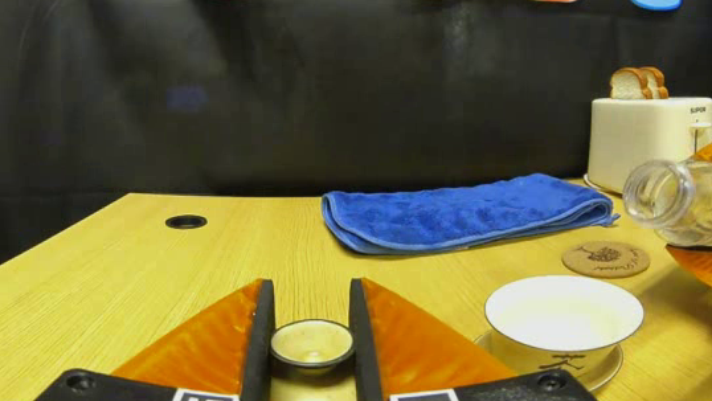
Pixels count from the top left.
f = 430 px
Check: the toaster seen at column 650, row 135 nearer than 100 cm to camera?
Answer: yes
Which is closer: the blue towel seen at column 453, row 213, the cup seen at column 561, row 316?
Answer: the cup
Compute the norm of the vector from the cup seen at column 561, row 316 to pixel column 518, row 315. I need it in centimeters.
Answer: 2.4 cm
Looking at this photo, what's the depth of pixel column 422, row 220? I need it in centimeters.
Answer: 47.8 cm
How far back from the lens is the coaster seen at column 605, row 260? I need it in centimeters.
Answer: 36.6 cm
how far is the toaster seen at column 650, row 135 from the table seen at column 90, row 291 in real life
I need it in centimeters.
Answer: 67.7 cm
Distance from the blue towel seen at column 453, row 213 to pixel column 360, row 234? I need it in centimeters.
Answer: 11.2 cm
